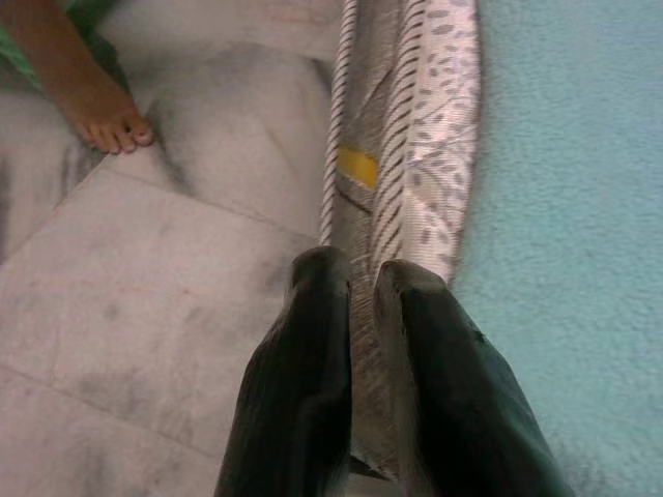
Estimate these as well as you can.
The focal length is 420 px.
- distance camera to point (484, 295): 12.0 cm.
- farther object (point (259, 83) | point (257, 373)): Point (259, 83).
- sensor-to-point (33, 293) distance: 59.2 cm.
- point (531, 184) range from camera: 12.5 cm.
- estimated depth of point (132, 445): 51.8 cm.
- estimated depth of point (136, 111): 65.4 cm.
